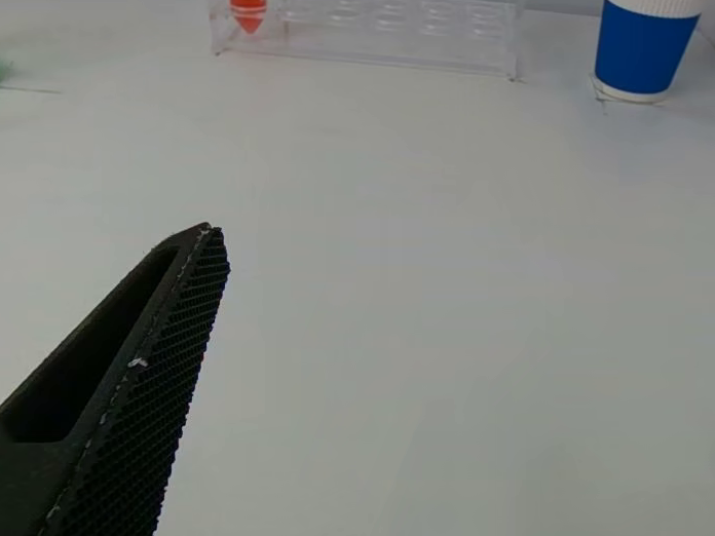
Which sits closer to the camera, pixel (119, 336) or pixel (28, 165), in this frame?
Looks like pixel (119, 336).
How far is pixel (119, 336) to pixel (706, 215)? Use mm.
About 366 mm.
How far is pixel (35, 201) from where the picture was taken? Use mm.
Looks like 372 mm.
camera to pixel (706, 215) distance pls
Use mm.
375 mm.
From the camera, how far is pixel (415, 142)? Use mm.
Looks like 432 mm.
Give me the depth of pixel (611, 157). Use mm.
Pixel (611, 157) sits about 423 mm away.
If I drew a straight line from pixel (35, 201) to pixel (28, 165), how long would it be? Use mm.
My estimate is 39 mm.
